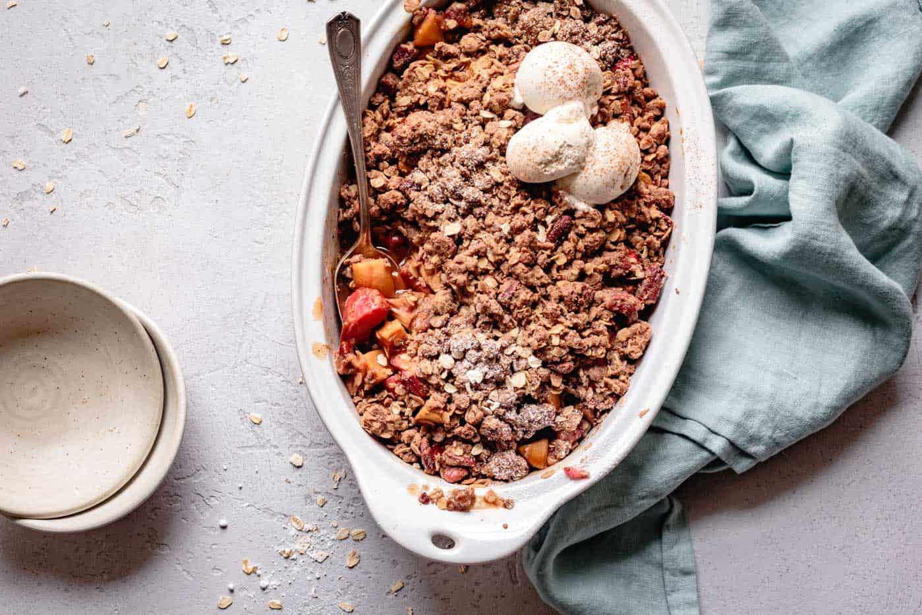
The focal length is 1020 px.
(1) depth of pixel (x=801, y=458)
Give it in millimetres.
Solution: 682
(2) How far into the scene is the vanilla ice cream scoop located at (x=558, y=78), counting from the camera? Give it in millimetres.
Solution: 580
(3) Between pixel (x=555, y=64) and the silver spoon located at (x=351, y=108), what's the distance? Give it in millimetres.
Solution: 121
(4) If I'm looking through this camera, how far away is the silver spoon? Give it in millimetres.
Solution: 597
